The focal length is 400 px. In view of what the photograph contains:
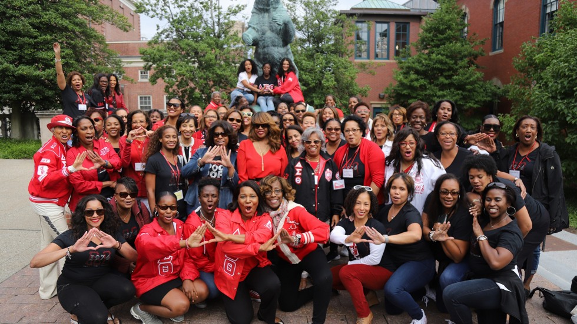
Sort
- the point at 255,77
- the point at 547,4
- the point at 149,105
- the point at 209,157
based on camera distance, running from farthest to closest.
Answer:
the point at 149,105
the point at 547,4
the point at 255,77
the point at 209,157

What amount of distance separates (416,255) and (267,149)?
6.85 ft

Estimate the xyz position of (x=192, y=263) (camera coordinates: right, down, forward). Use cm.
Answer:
(-101, 107, 423)

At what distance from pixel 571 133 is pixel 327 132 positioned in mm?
7199

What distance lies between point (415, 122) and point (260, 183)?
8.36 feet

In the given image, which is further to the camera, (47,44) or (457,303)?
(47,44)

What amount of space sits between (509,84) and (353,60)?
35.7 ft

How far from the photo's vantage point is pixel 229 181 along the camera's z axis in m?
4.70

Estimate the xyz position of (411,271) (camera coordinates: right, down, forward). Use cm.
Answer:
(121, 108, 397)

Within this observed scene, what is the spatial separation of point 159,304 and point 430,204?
2860mm

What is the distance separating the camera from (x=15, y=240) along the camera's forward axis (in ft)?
21.1

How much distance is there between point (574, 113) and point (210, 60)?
1343 cm

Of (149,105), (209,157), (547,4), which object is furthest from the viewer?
(149,105)

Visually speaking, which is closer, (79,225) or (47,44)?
(79,225)

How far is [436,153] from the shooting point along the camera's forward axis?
4.96 metres

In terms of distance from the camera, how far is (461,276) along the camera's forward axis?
3.90 m

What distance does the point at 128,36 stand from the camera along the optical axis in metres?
41.8

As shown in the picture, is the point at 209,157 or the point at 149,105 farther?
the point at 149,105

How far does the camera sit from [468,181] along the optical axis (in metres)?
4.23

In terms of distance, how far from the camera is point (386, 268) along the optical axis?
408 cm

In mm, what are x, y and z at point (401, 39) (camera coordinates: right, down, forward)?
(7063, -7671, 25328)

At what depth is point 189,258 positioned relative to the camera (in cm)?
425

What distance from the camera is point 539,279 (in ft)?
16.7
